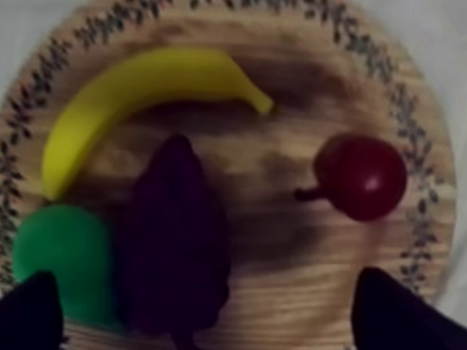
### To list the banana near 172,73 ahead of the small red fruit near 357,167 when naming things across the image from one edge to the other, which edge, left or right, do you begin at?
left

### If the image were cropped to keep only x >= width / 2, would the part of the round wooden board near 338,75 be cut out?
no

### Which direction word would guide someone correctly about where the banana is relative to the small red fruit near 357,167, left or right?
left

### If your eyes travel down the frame, which of the small red fruit near 357,167 or the banana is the final one they meet?
the small red fruit

### Which of the banana or the small red fruit near 357,167 leaves more empty space between itself and the top of the image?
the small red fruit

